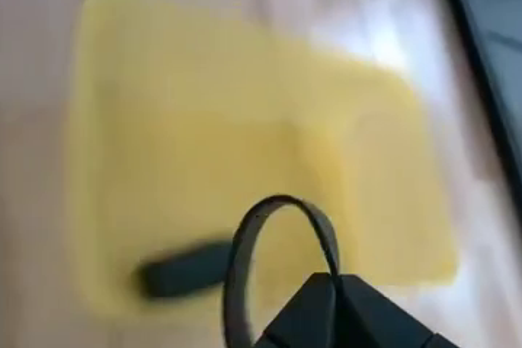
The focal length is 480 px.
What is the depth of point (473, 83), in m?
0.46
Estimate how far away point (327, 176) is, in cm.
30.6
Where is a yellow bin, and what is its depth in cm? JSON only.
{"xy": [226, 117], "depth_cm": 27.3}
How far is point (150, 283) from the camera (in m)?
0.21
